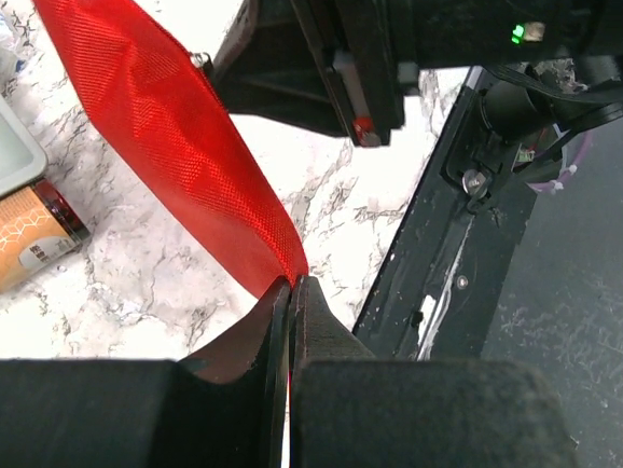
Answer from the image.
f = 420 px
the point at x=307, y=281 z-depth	0.14 m
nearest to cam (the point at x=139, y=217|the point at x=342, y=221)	the point at x=139, y=217
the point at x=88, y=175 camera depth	0.29 m
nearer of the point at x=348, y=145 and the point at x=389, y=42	the point at x=389, y=42
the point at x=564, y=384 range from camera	0.42 m
